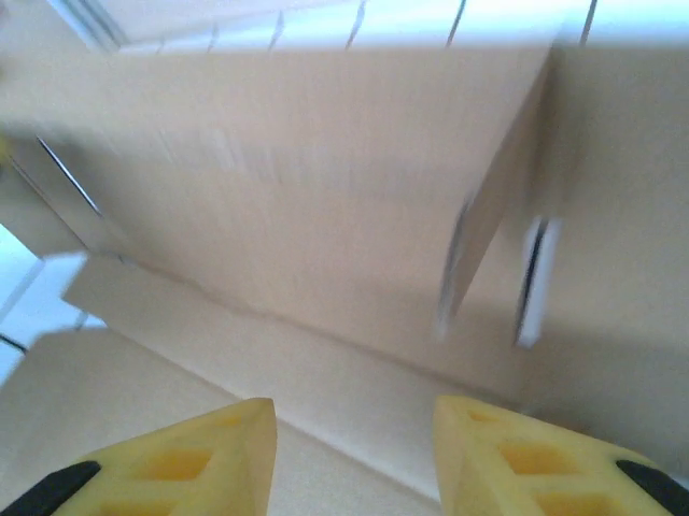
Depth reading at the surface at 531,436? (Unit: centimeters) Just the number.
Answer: 7.0
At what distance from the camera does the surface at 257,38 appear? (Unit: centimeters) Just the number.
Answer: 46.5
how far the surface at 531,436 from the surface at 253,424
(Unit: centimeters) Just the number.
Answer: 4.8
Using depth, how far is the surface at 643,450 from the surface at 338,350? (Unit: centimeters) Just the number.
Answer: 14.2
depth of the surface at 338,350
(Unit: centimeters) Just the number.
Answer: 23.5
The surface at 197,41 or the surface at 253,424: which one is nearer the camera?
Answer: surface at 253,424
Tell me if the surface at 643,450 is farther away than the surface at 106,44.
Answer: nope
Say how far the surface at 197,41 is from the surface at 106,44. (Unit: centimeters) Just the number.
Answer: 22.9
